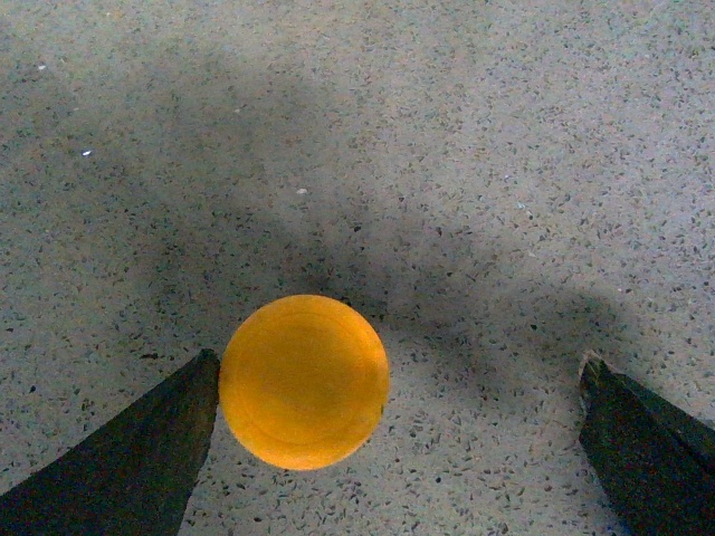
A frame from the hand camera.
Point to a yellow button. x=304, y=381
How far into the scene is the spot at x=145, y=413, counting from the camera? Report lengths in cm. 7.7 cm
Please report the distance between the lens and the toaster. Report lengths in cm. no toaster in this image
